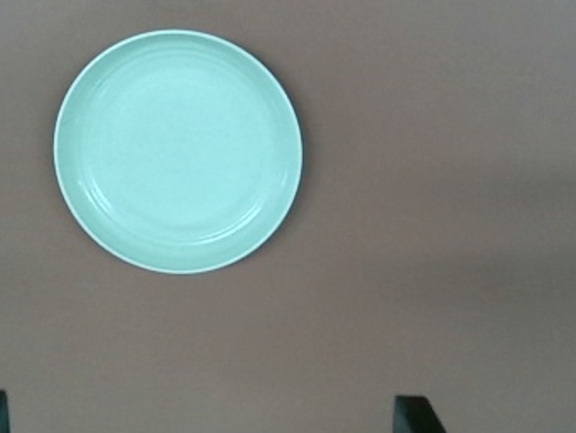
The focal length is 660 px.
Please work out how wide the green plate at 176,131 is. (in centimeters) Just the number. 19.9
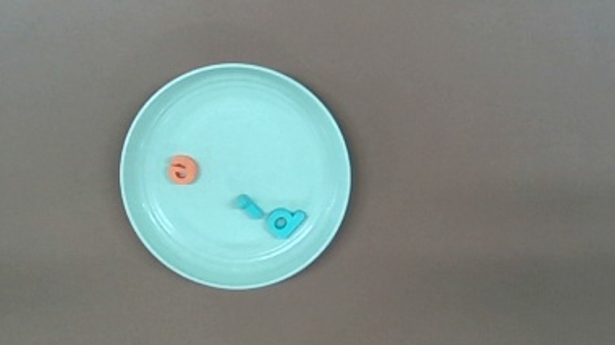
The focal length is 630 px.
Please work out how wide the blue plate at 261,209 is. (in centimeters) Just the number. 19.9
